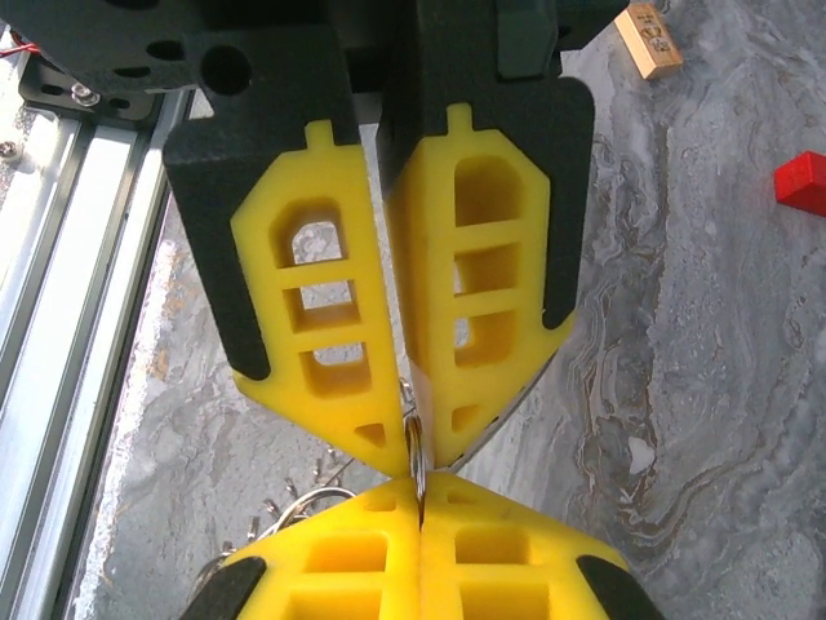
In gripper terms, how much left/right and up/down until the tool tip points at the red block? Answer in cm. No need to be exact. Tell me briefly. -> Approximately 29cm right and 0cm up.
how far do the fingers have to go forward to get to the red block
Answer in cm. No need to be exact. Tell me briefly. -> Still 31cm.
